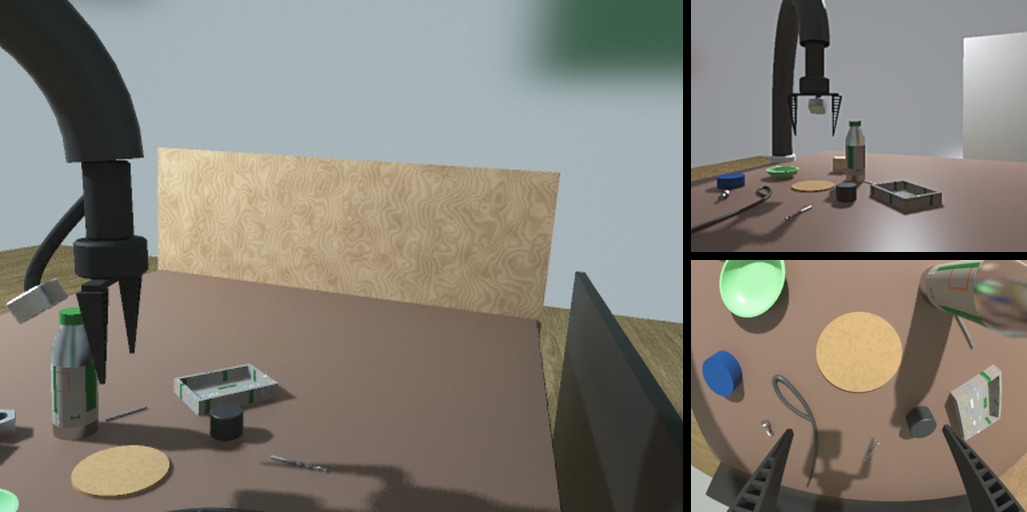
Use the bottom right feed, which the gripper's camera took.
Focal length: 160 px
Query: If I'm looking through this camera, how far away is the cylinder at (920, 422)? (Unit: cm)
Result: Approximately 20.1cm.
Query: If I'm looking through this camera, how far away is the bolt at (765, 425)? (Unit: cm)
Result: Approximately 22.1cm.
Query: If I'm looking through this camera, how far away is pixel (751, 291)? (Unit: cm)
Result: Approximately 12.8cm.
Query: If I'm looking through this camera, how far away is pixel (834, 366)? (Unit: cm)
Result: Approximately 18.2cm.
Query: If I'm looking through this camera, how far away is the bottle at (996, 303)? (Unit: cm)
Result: Approximately 5.4cm.
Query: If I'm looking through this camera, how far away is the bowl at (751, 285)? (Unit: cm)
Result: Approximately 12.4cm.
